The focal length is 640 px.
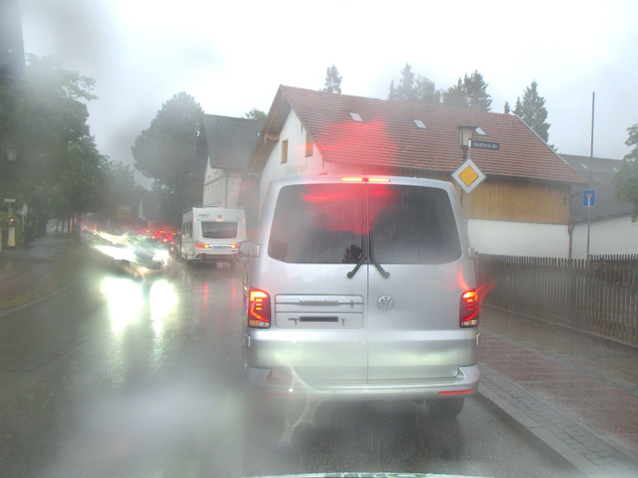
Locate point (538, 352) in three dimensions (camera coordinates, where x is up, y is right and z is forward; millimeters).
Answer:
(-1346, 2733, 7926)

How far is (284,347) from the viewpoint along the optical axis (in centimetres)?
464

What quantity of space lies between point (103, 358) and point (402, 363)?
4835 mm

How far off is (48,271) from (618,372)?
20350 millimetres

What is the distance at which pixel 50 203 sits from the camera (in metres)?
78.5

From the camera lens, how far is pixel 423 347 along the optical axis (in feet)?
15.3

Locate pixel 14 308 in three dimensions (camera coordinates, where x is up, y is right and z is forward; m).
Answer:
(-1.28, -5.85, 12.62)

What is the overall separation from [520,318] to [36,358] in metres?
7.78

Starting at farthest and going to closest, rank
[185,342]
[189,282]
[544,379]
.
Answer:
1. [189,282]
2. [185,342]
3. [544,379]

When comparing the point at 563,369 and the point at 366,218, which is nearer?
the point at 366,218

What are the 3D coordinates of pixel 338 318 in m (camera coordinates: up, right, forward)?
(-0.55, 0.14, 4.66)

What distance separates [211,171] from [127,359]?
56.3m

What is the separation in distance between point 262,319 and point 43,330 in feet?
22.0

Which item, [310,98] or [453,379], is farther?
[310,98]

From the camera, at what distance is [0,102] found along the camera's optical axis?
88.1 feet

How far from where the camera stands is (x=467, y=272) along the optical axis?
479 centimetres

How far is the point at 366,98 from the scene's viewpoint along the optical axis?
37543 mm

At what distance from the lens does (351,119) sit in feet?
114

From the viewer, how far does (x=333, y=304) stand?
15.3 feet

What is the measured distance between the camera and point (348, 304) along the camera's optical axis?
4691 mm

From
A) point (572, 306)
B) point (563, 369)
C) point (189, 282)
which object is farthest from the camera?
point (189, 282)

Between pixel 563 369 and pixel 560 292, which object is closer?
pixel 563 369

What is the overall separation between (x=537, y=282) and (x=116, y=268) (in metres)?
16.6
